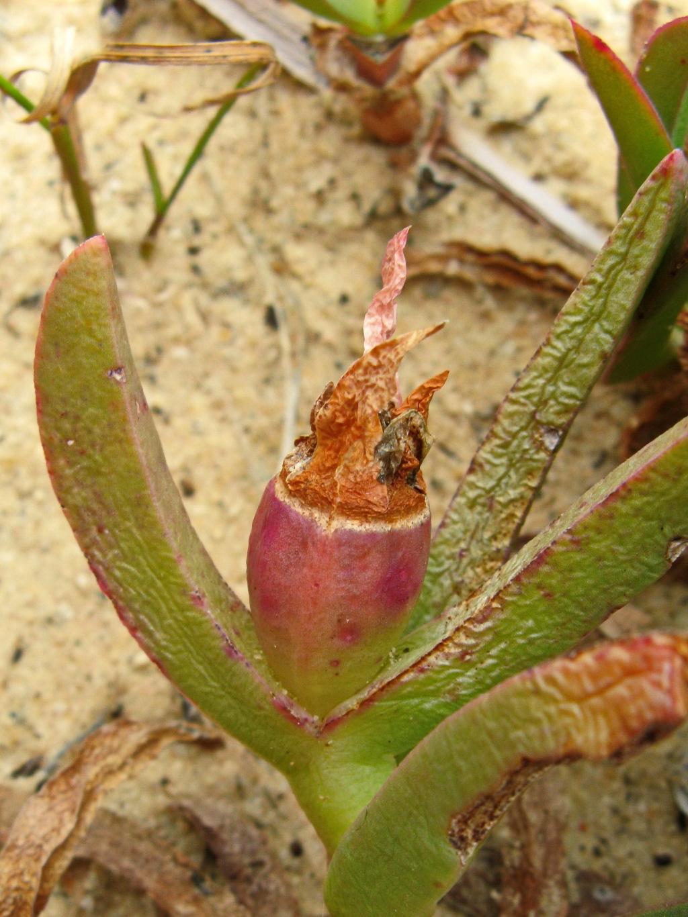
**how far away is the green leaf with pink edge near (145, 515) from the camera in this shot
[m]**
approx. 0.123 m

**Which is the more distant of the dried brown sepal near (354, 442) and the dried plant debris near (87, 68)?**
the dried plant debris

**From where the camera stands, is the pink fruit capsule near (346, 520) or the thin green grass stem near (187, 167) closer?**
the pink fruit capsule

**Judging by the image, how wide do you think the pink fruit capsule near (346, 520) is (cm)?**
approx. 1.6 cm

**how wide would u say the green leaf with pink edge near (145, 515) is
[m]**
approx. 0.011 m

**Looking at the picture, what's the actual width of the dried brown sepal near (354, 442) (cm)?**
approx. 1.1 cm

